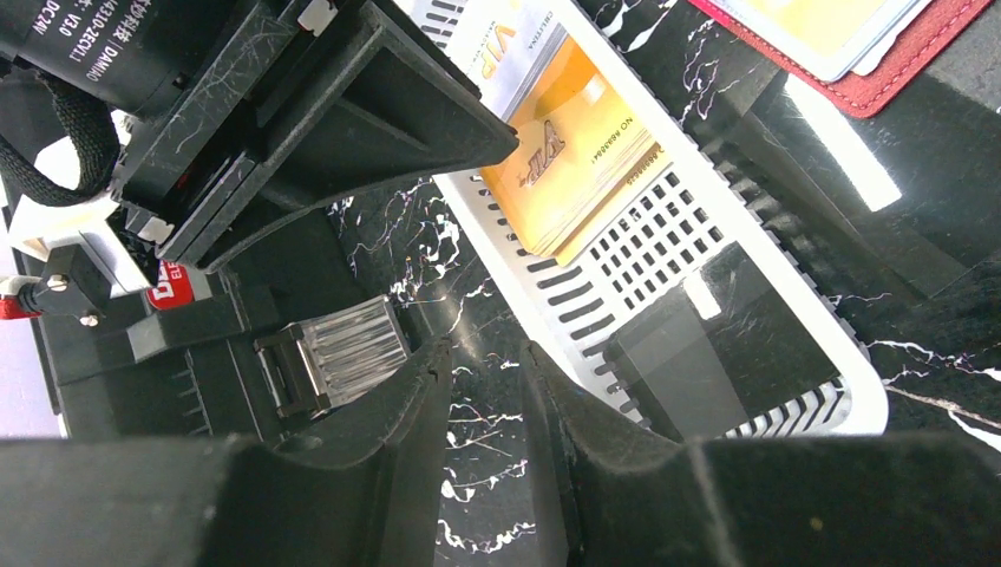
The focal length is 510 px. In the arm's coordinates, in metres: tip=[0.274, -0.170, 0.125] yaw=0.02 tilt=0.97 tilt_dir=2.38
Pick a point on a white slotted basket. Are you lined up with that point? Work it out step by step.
White slotted basket: at (575, 301)
Where the gripper would land if lowered vertically: (665, 285)
Error right in the image ≈ -0.041 m
Error up in the image ≈ -0.013 m
Image right, in the arm's axes = (cos(yaw), sin(yaw)) = (cos(0.02), sin(0.02)) = (1.000, 0.020)
Image up, in the arm's axes = (-sin(yaw), cos(yaw)) = (-0.020, 1.000)
Move = error right · image right + error up · image up = -0.041 · (1.000, 0.020) + (-0.013) · (-0.020, 1.000) = (-0.041, -0.014) m
New position = tip + move = (0.274, -0.170) + (-0.041, -0.014) = (0.233, -0.184) m
Distance to move = √((-0.041)² + (-0.014)²) = 0.043 m
Lined up (within 0.02 m)? 0.043 ≥ 0.02, so no
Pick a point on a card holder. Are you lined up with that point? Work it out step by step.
Card holder: at (859, 95)
Where the gripper would land if lowered vertically: (665, 285)
Error right in the image ≈ 0.060 m
Error up in the image ≈ 0.074 m
Image right, in the arm's axes = (cos(yaw), sin(yaw)) = (cos(0.02), sin(0.02)) = (1.000, 0.020)
Image up, in the arm's axes = (-sin(yaw), cos(yaw)) = (-0.020, 1.000)
Move = error right · image right + error up · image up = 0.060 · (1.000, 0.020) + 0.074 · (-0.020, 1.000) = (0.059, 0.075) m
New position = tip + move = (0.274, -0.170) + (0.059, 0.075) = (0.333, -0.095) m
Distance to move = √(0.059² + 0.075²) = 0.095 m
Lined up (within 0.02 m)? 0.095 ≥ 0.02, so no
